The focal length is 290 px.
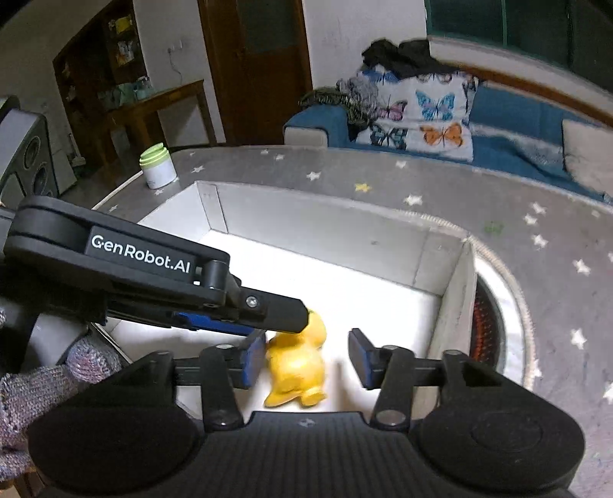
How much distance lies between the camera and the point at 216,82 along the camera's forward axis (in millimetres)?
2199

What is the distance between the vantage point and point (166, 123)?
7.843 feet

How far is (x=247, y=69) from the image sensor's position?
218.0cm

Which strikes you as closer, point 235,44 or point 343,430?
point 343,430

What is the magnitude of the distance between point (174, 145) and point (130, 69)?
1.030 m

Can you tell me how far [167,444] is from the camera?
42 mm

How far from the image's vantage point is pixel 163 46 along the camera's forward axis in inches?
72.24

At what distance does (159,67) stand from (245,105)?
988 millimetres

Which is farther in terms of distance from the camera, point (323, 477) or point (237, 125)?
point (237, 125)

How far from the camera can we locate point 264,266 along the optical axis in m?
0.304

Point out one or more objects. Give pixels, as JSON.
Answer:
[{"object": "white box", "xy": [326, 226]}, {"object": "yellow duck toy", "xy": [299, 363]}]

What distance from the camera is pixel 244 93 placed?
2.356 m

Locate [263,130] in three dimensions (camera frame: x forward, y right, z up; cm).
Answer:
(261.7, -43.0, 134.8)

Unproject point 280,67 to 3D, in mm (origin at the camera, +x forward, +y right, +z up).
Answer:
(2159, -239, 1809)

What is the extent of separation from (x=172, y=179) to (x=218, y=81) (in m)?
2.309

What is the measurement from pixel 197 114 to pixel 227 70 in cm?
52.3

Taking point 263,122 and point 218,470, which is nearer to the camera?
point 218,470

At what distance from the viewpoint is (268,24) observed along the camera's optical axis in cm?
185.0
